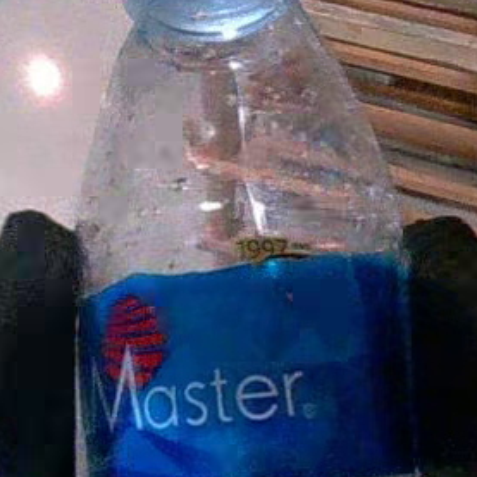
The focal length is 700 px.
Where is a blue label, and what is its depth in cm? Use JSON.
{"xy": [245, 376], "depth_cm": 7.6}
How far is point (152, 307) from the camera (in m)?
0.081
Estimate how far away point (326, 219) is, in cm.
8.2
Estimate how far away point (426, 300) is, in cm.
8.2
